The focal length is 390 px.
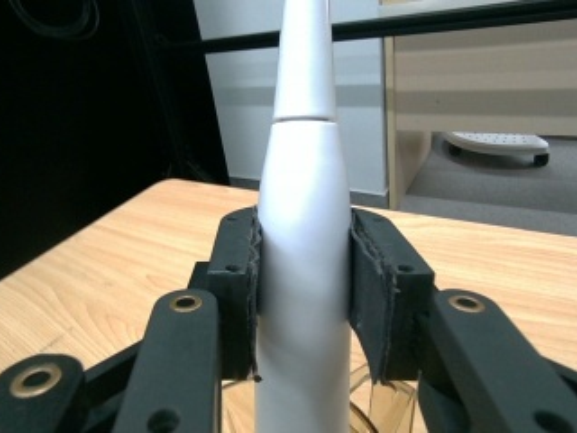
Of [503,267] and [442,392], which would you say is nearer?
[442,392]

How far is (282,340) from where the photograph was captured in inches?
3.71

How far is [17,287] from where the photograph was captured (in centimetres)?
38.9

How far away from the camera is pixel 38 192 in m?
1.20

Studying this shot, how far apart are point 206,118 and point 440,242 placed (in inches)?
52.99

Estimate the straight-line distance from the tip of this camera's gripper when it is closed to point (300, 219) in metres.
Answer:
0.02

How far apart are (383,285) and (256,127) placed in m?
1.55

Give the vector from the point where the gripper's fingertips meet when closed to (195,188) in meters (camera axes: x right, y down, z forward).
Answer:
(-0.131, -0.045, 0.423)

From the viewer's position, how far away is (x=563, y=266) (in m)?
0.31

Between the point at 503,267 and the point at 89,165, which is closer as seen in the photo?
the point at 503,267

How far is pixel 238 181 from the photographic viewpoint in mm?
1748

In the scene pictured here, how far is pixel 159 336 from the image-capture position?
2.38 inches

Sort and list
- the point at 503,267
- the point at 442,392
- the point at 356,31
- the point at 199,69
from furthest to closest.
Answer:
1. the point at 199,69
2. the point at 356,31
3. the point at 503,267
4. the point at 442,392

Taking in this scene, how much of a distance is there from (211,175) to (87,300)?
1.34 metres

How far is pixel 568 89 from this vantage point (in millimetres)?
1095

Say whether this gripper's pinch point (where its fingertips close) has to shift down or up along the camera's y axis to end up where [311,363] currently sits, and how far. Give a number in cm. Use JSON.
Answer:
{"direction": "down", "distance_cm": 2.9}

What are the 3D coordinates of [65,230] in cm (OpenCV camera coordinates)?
(-76.4, 4.6, 130.1)

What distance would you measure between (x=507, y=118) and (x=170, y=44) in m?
1.09

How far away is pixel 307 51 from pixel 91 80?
1404 mm

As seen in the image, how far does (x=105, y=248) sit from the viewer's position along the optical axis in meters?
0.43

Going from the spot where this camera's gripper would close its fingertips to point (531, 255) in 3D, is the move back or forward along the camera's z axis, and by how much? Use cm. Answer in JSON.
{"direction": "forward", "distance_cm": 21.7}

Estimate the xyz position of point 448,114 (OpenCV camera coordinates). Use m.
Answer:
(0.506, -0.325, 1.272)

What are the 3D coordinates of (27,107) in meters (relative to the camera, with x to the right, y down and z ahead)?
(-0.777, -0.326, 1.121)

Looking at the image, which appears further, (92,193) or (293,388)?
(92,193)

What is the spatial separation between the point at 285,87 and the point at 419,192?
162.6cm

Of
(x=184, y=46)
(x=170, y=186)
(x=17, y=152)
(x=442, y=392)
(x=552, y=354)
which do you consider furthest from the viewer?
(x=184, y=46)

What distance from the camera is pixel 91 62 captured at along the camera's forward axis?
125.5cm
